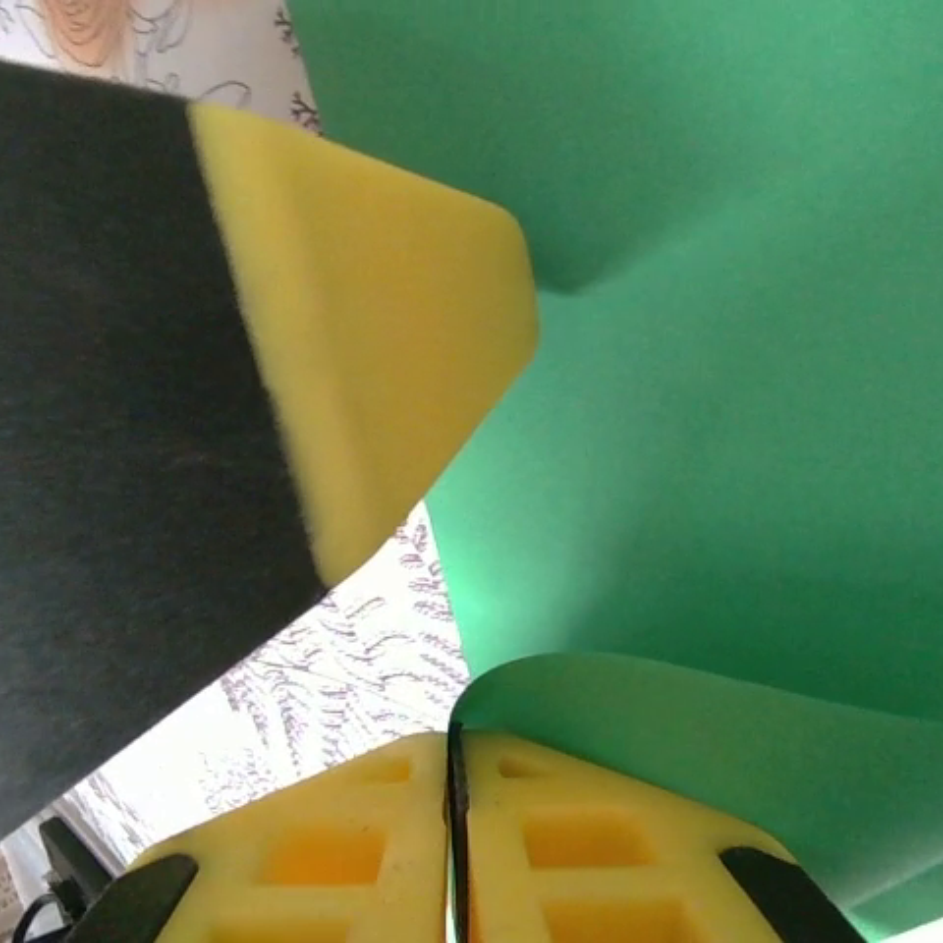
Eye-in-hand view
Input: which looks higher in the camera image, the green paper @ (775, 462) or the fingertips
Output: the green paper @ (775, 462)
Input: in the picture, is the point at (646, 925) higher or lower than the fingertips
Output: lower
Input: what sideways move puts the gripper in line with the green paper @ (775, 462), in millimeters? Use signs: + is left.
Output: -32
